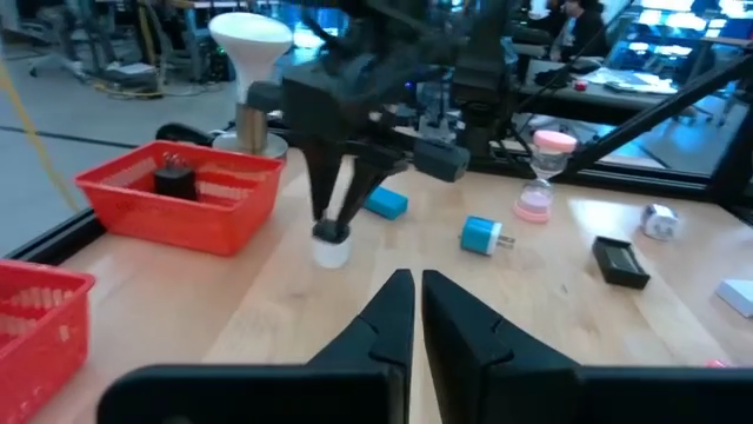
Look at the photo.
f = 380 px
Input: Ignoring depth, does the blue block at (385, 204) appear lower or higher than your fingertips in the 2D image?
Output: higher
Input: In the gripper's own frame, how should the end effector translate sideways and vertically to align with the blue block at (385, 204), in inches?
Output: left 0.2 in, down 2.9 in
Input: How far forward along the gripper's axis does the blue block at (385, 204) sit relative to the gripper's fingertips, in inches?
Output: 11.8 in
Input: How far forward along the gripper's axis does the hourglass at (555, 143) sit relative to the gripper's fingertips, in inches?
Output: 12.1 in
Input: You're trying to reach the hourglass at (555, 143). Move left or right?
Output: right
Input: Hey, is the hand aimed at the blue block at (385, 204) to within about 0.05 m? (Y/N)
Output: N
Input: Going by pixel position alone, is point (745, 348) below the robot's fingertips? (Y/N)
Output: Y
